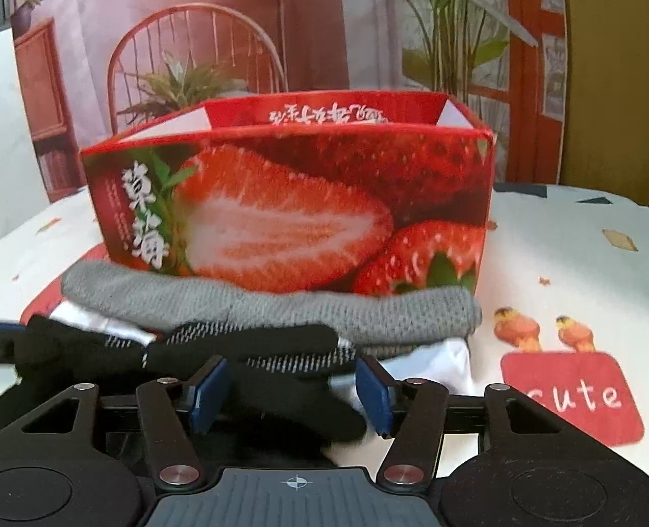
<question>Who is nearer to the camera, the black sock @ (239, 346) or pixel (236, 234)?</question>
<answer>black sock @ (239, 346)</answer>
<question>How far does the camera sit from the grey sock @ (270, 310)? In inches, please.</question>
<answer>9.0</answer>
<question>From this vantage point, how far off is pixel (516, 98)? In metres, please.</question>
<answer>0.546</answer>
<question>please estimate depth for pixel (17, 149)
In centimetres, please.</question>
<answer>85.5</answer>
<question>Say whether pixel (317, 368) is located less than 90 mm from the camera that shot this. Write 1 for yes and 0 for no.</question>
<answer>0</answer>
